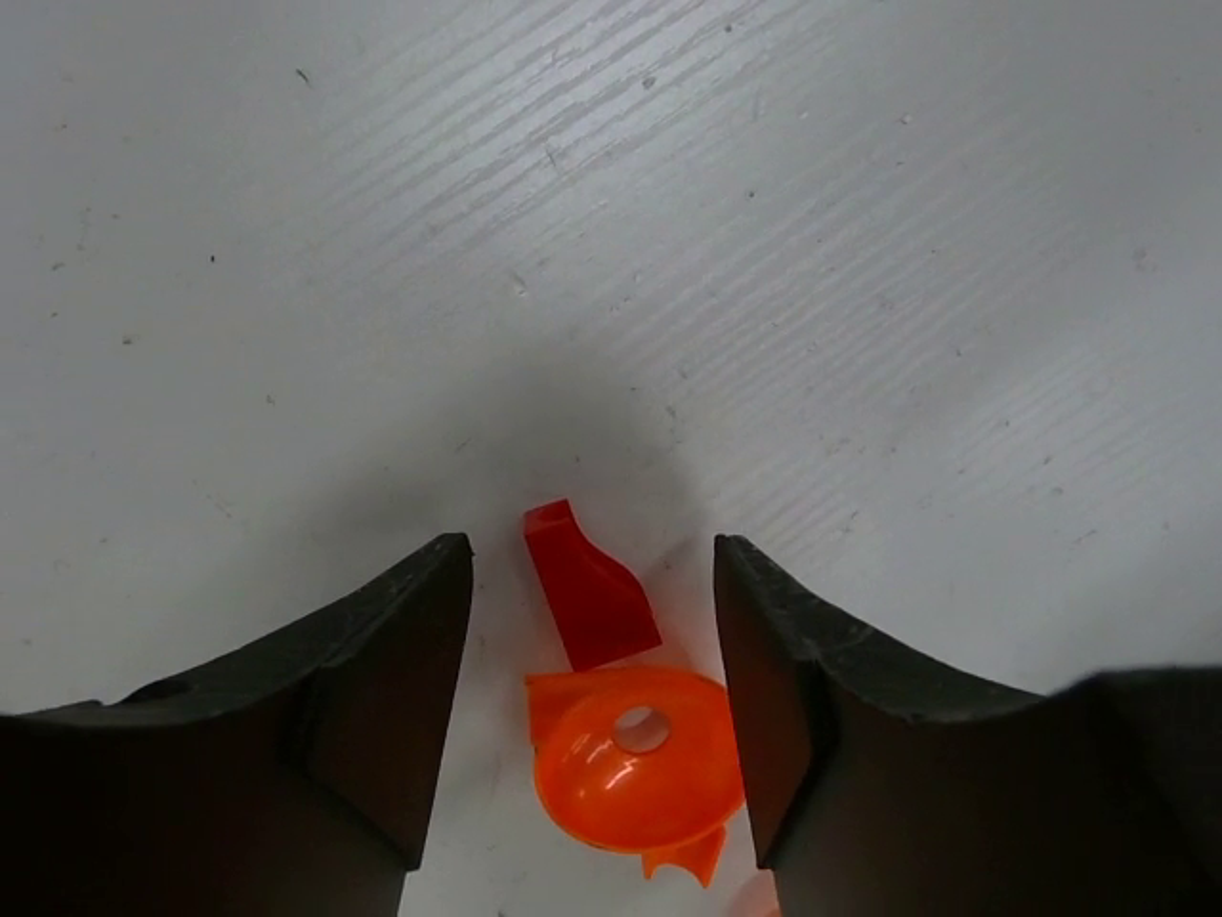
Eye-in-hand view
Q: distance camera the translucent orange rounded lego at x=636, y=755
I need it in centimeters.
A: ~16.3 centimeters
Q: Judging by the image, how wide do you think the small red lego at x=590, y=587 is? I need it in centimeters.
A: ~1.7 centimeters
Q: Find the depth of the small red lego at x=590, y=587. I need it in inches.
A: ~5.8 inches
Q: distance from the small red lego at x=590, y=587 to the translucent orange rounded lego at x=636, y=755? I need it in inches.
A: ~1.7 inches
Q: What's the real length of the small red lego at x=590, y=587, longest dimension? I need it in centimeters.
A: ~3.4 centimeters
